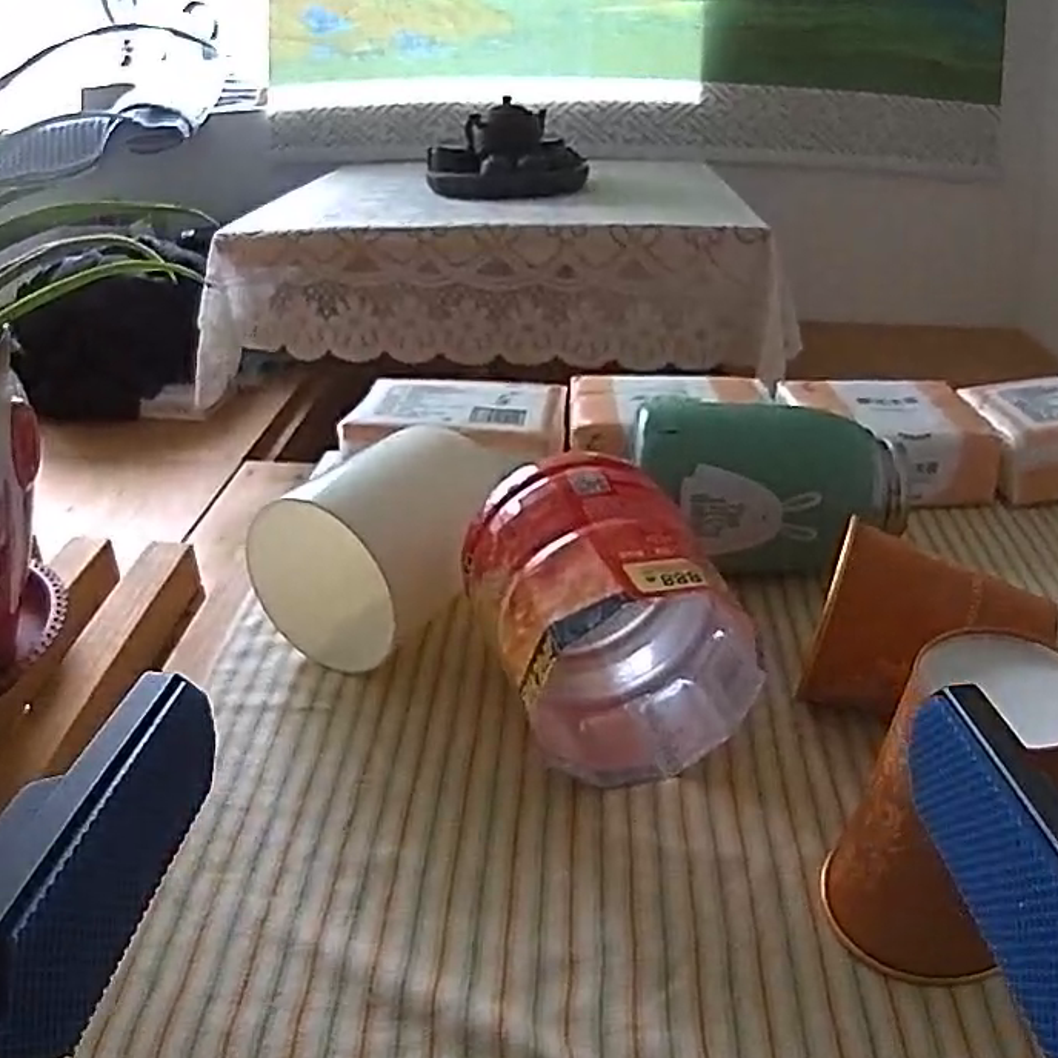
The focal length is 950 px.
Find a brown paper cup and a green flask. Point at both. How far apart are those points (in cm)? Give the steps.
Brown paper cup: pixel (895, 598), depth: about 30.7 cm
Green flask: pixel (768, 486), depth: about 39.5 cm
Offset in the image plane: about 4.3 cm
Depth offset = 39.5 - 30.7 = 8.8 cm
Distance = sqrt(offset in the image plane^2 + depth offset^2) = sqrt(4.3^2 + 8.8^2) = 9.8 cm
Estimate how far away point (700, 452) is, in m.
0.400
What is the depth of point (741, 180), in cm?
180.9
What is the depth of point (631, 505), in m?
0.321
